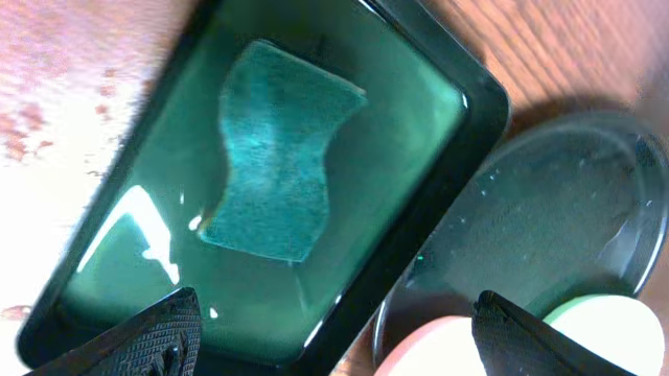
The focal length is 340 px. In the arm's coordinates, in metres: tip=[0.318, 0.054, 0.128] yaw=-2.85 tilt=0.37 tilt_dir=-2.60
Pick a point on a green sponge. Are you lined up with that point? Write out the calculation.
Green sponge: pixel (289, 102)
Spot straight below the gripper: (269, 182)
Error right in the picture ≈ 0.012 m
Error up in the picture ≈ 0.044 m
Picture right, in the arm's axes = (cos(yaw), sin(yaw)) = (cos(-2.85), sin(-2.85)) = (-0.958, -0.287)
Picture up, in the arm's axes = (-sin(yaw), cos(yaw)) = (0.287, -0.958)
Move = error right × picture right + error up × picture up = 0.012 × (-0.958, -0.287) + 0.044 × (0.287, -0.958) = (0.001, -0.046) m
New position = tip + move = (0.318, 0.054) + (0.001, -0.046) = (0.319, 0.008) m
Distance to move = √(0.001² + (-0.046)²) = 0.046 m
Lined up (within 0.02 m)? 0.046 ≥ 0.02, so no
